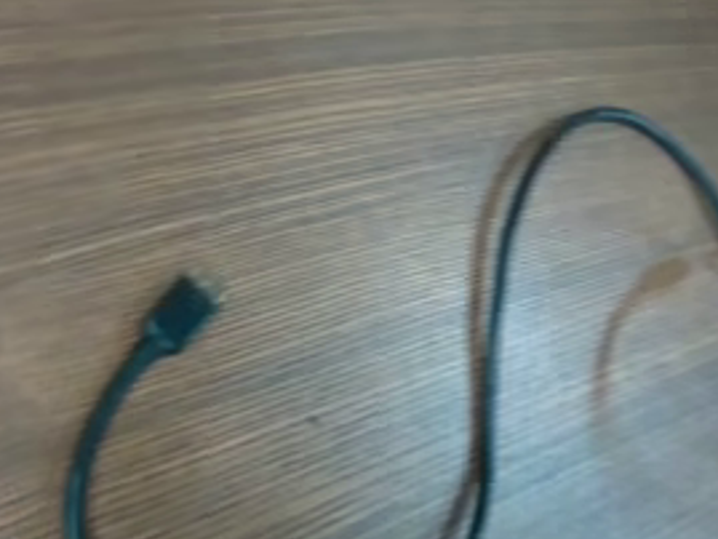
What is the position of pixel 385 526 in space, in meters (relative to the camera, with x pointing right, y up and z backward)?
(0.009, -0.086, -0.286)

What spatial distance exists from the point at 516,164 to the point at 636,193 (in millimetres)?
70

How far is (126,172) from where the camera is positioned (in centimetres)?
26.8

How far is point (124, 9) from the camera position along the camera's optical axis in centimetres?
27.9

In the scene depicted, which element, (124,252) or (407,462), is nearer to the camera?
(124,252)

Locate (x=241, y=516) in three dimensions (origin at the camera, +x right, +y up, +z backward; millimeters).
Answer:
(-36, -75, -263)

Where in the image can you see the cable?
(481, 441)

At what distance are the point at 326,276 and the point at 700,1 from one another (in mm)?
276

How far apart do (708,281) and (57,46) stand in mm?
296

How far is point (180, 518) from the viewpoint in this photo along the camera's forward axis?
9.98 inches

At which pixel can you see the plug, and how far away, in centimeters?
(180, 302), 26.6 centimeters

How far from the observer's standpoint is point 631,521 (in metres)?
0.34

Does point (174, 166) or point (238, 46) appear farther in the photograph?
point (238, 46)

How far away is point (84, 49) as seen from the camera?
0.27 m

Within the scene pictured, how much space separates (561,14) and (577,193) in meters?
0.08

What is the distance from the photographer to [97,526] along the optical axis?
0.792 ft

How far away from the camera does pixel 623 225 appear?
37.6 cm

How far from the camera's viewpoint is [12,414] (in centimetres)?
23.7

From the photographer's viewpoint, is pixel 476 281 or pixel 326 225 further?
pixel 476 281
